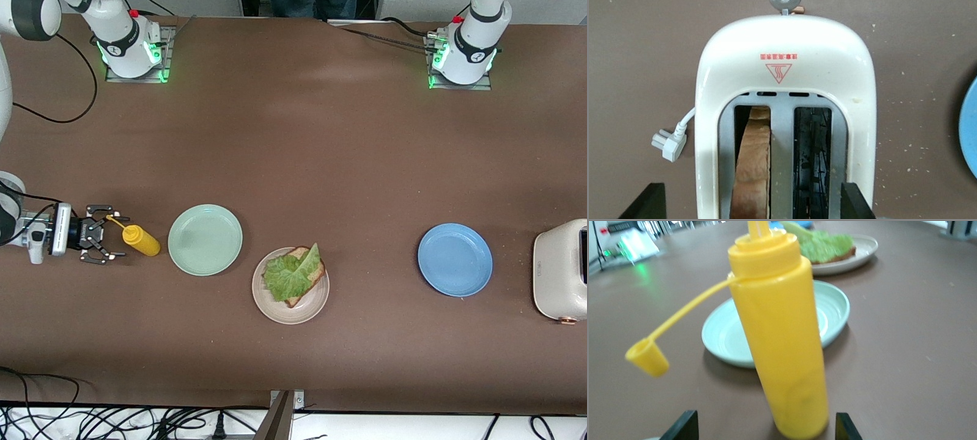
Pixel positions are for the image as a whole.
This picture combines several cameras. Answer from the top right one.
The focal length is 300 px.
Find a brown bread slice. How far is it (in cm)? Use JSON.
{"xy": [752, 185], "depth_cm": 15.8}
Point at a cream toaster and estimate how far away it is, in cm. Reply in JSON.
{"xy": [784, 119], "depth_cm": 20.6}
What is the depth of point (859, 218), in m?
0.115
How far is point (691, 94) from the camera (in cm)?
37.5
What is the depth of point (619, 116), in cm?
38.9
